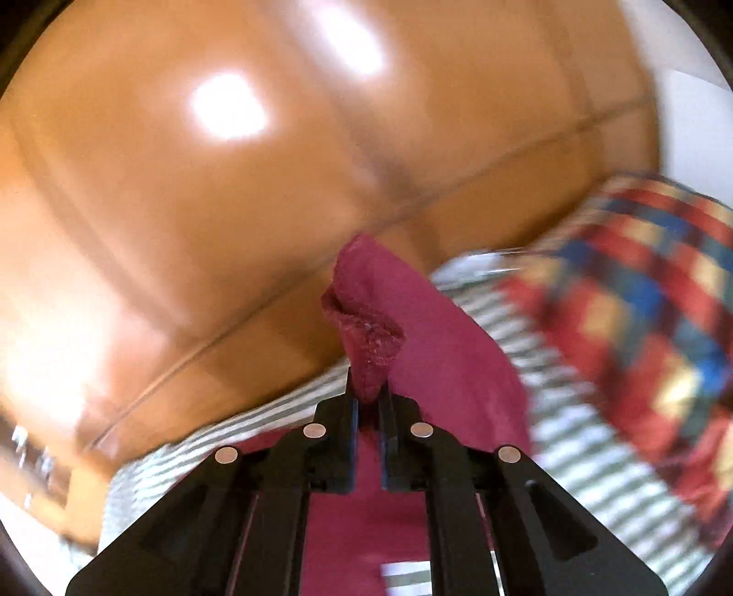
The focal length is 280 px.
How far do you reckon the spot at pixel x=362, y=173 is from the spot at pixel x=540, y=438 in millimetres?

about 356 millimetres

Compute the depth of the spot at pixel x=145, y=332 in camera coordinates. (in millimetres)

about 374 millimetres

what depth is the spot at pixel x=446, y=243 at
(in millimetres)

about 400 millimetres

Less than 140 millimetres from the camera: is that where the spot at pixel x=240, y=157 is?

no

Camera distance of the spot at pixel x=596, y=248 in millimetres?

about 249 millimetres

Need depth of the spot at pixel x=362, y=173 from the camera. (in millimetres)

about 317 millimetres

How far off is the spot at pixel x=240, y=157 from the spot at pixel x=596, y=248 in millimetres?

about 433 millimetres

If I'm looking through this camera, how far away is the spot at pixel x=540, y=438 in millimetres?

about 221 millimetres

